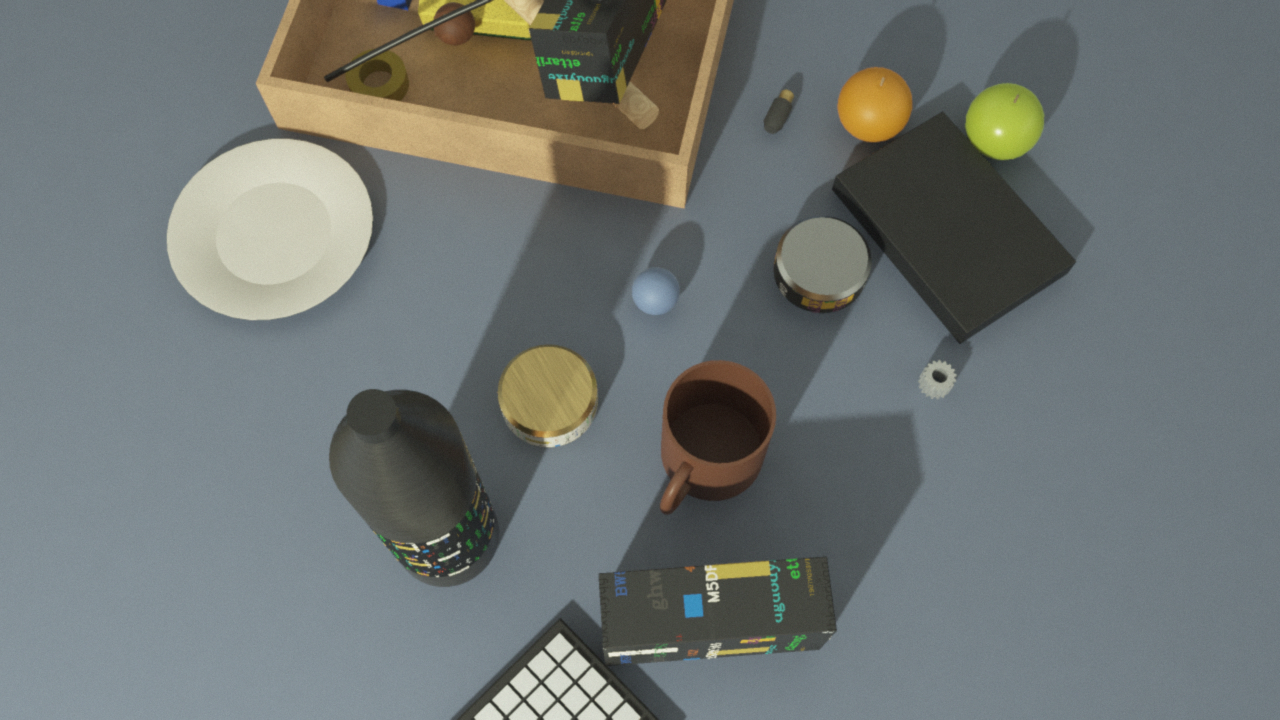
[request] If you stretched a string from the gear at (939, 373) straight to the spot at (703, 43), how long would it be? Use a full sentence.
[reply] The real-world distance between the gear at (939, 373) and the spot at (703, 43) is approximately 16.0 inches.
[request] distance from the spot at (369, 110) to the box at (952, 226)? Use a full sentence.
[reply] The distance of the spot at (369, 110) from the box at (952, 226) is about 21.2 inches.
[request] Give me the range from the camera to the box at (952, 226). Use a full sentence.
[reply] The distance between the lens and the box at (952, 226) is 43.1 inches.
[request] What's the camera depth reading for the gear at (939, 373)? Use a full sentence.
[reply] Seen from the camera, the gear at (939, 373) lies at a depth of 41.7 inches.
